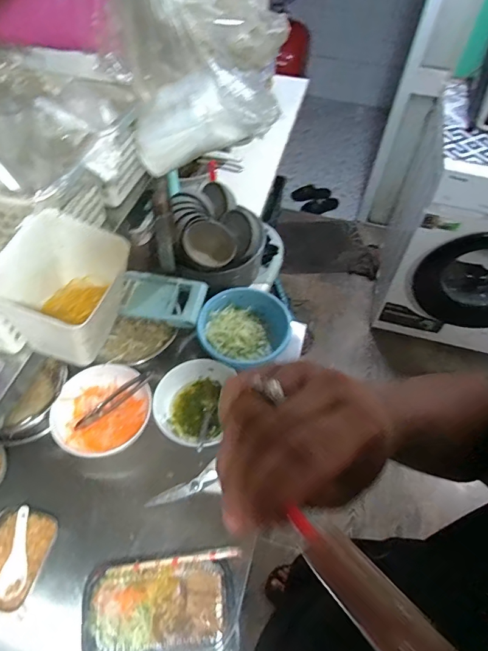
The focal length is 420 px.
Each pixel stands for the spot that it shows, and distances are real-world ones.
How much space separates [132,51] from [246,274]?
1.839 ft

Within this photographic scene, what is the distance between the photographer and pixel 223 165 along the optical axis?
3.967 ft

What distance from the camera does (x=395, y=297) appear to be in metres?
1.775

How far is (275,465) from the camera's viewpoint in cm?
18.5

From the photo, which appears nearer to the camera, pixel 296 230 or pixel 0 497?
pixel 0 497

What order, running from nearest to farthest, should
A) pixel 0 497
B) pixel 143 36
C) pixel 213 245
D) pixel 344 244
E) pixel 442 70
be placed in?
pixel 143 36, pixel 0 497, pixel 213 245, pixel 442 70, pixel 344 244

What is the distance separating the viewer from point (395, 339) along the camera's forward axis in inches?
76.80

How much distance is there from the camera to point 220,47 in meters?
0.557

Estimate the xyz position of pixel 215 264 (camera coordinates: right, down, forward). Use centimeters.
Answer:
(-6.3, -13.7, 94.4)

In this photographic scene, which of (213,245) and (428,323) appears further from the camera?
(428,323)

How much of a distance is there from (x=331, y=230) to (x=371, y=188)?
33.1 cm

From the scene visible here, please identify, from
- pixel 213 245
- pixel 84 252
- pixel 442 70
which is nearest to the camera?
pixel 84 252

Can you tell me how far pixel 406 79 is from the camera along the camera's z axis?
1856 millimetres

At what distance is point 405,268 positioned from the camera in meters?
1.648

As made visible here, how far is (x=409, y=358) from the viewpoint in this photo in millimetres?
1950

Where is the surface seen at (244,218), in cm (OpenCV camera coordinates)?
(0.2, -24.1, 95.1)

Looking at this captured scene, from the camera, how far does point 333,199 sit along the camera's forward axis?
257.9 cm

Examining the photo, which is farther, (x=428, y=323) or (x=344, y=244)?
(x=344, y=244)

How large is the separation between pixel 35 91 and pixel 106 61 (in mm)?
147

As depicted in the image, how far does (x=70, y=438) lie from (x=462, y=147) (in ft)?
4.559

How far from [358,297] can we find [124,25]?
1645 millimetres

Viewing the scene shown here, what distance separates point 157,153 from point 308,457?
55.4cm

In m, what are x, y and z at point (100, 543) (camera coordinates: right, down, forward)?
(-0.255, 0.385, 0.746)
